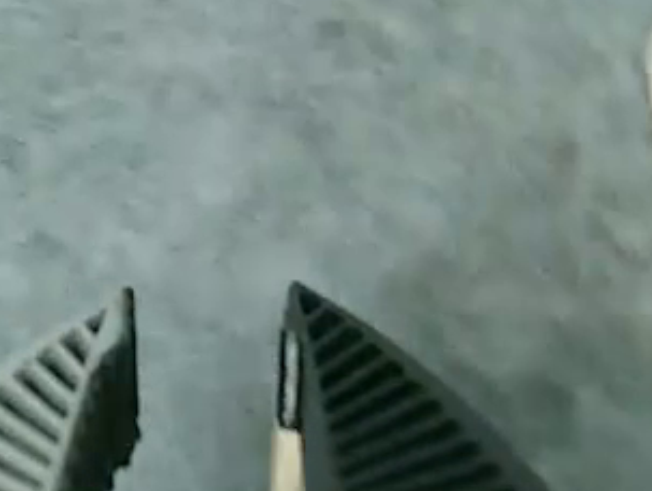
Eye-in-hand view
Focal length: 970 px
> How far does the point at (416, 216) lie from the point of view of this shot? Use a full sentence.
From the viewpoint of this photo, the point at (416, 216) is 18.9 cm away.
> What's the distance to the point at (433, 151) from the camera position? Use a full sentence.
The camera sees the point at (433, 151) at a depth of 19.6 cm.
> Compared with the point at (631, 203), is the point at (158, 384) farther from the camera?
Nope
> How far is it from the point at (267, 166) over to the point at (631, 203)? Use a full sentence.
Taking depth into account, the point at (267, 166) and the point at (631, 203) are 7.1 cm apart.
> Please compute the straight-line distance between the point at (416, 216) and the point at (543, 220). Use a full sentence.
The direct distance between the point at (416, 216) and the point at (543, 220) works out to 2.4 cm.
> Distance from the point at (289, 255) to the point at (433, 151)? Use a full sentence.
The 3D distance between the point at (433, 151) and the point at (289, 255) comes to 3.7 cm.
> Depth of the point at (289, 255) from the viewer? Use a full sentence.
Relative to the camera, the point at (289, 255) sits at a depth of 18.2 cm.
> Camera distance of the point at (267, 166)? Use a full sentence.
The camera is separated from the point at (267, 166) by 19.0 cm.
